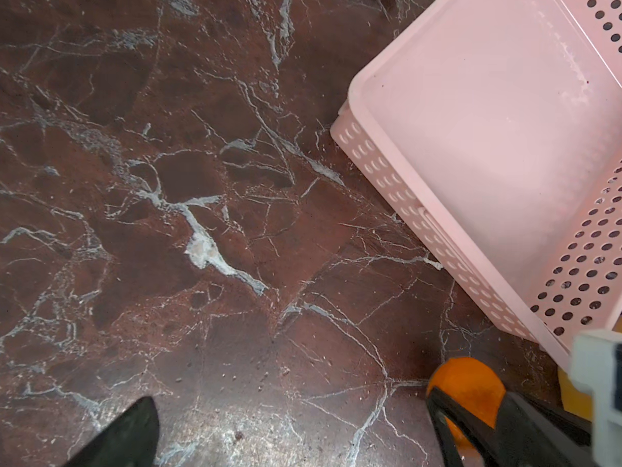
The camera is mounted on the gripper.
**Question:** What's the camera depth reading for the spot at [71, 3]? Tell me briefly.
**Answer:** The depth is 24.5 cm.

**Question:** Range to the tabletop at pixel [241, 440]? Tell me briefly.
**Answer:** Its depth is about 26.2 cm.

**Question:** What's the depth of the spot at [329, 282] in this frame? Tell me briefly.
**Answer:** It's roughly 28.3 cm from the lens.

